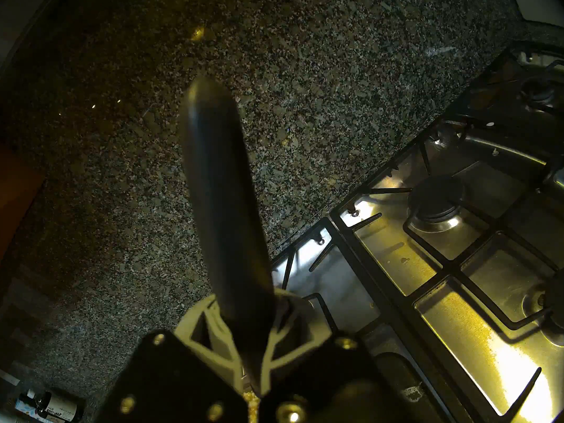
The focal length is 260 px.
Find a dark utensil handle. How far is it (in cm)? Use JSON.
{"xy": [228, 225], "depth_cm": 8.2}
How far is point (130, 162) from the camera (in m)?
0.457
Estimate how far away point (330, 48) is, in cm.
41.1
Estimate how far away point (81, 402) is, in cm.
78.8
